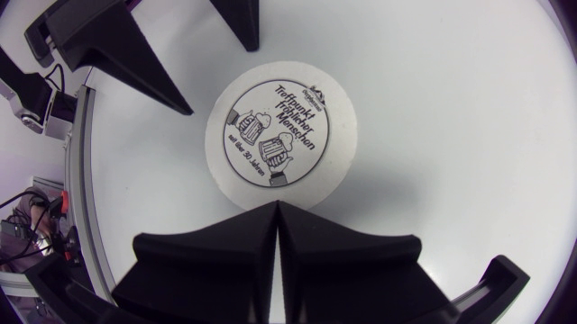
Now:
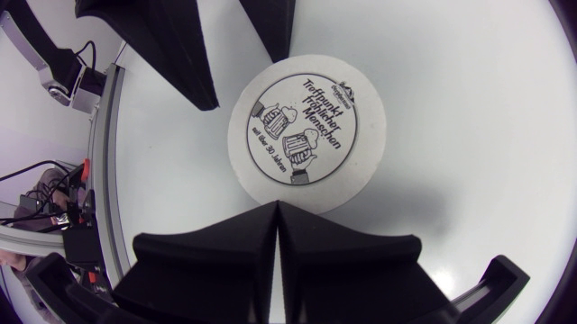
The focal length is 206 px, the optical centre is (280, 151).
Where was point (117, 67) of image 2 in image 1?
[88, 89]
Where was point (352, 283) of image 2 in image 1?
on the gripper
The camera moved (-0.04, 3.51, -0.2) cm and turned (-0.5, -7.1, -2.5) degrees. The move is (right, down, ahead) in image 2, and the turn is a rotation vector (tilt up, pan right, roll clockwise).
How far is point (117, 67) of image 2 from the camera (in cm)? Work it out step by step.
Same point in image 1: (88, 89)
Lens distortion: too large to triangulate
Depth by eye ~ 30.3 cm
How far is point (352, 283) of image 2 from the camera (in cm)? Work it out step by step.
Same point in image 1: it moves with the camera, so can't triangulate
Depth by eye ~ 4.1 cm
